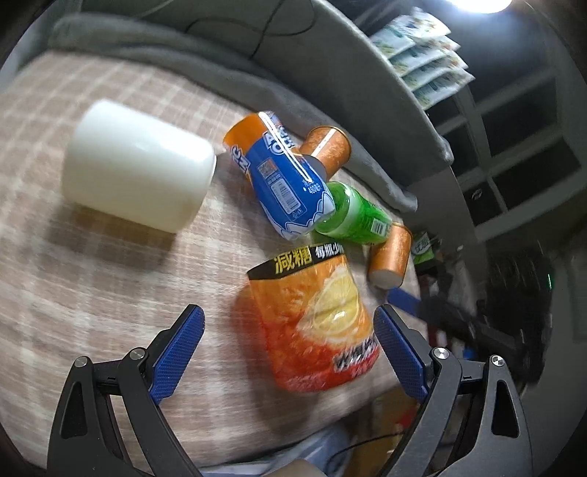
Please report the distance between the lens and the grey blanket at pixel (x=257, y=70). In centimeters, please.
25.1 cm

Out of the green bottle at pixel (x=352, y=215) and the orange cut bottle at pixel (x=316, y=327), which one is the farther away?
the green bottle

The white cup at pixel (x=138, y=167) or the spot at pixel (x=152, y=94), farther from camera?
the spot at pixel (x=152, y=94)

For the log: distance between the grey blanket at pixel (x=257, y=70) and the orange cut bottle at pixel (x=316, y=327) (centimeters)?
32.9 cm

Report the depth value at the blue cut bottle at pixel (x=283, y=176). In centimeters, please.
19.1 cm

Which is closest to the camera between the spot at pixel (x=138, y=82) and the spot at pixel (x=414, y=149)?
the spot at pixel (x=138, y=82)

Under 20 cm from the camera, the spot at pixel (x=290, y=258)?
yep

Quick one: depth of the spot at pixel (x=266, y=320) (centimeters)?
14.0 cm

